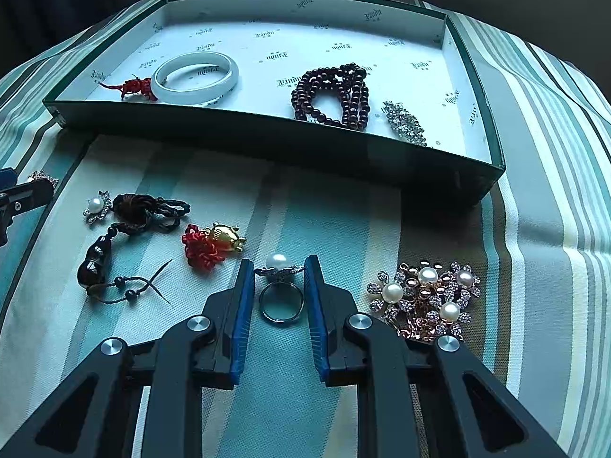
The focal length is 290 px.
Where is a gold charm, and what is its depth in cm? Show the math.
Position in the image: (224, 236)
Endpoints: (206, 234), (245, 242)
Size in the image = sqrt((245 - 206)^2 + (242 - 234)^2) = 40 px
True size ≈ 1.9 cm
Distance = focal length * true size / size in the image = 290 * 1.9 / 40 = 13.8 cm
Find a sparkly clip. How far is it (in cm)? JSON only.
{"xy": [424, 303], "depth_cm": 10.8}
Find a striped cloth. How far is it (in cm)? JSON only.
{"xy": [264, 435], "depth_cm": 8.8}
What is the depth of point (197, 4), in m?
0.28
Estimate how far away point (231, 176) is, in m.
0.16
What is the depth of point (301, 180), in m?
0.16
